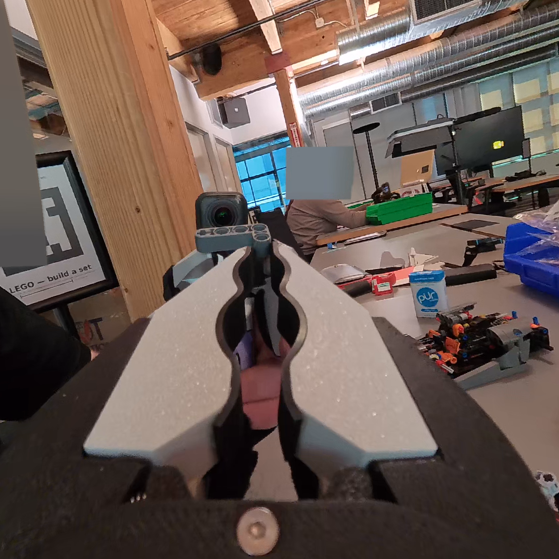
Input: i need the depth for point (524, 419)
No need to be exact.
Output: It's 13 in away.
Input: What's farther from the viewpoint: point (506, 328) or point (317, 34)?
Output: It's point (317, 34).
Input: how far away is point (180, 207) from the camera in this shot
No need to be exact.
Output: Roughly 27 in from the viewpoint.
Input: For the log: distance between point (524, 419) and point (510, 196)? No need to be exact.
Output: Looks like 218 in.
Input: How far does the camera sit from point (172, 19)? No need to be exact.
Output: Close to 163 in.
